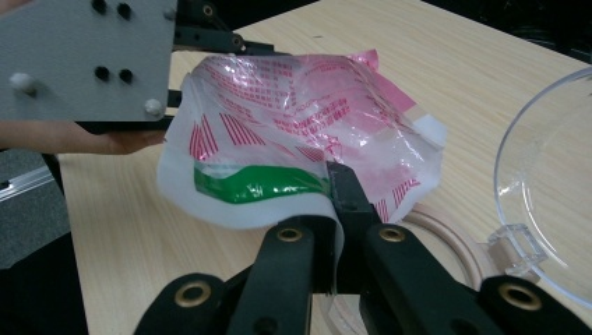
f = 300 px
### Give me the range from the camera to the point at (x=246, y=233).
Maybe 26.0 centimeters.

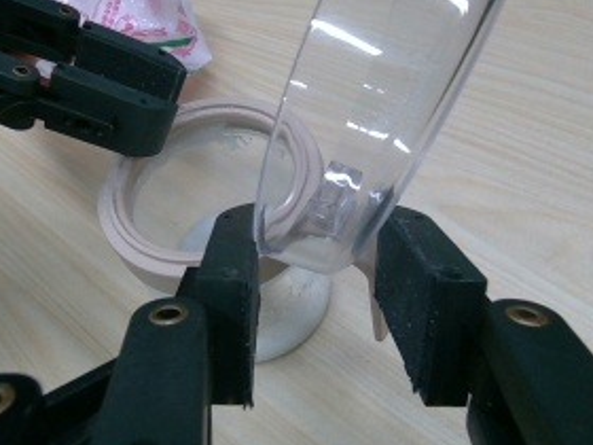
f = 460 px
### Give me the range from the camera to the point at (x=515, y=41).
Maybe 32.1 centimeters.

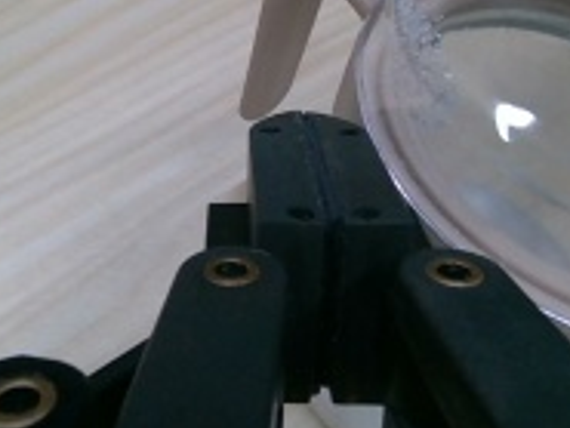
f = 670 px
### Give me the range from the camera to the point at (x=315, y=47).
Maybe 23.2 centimeters.

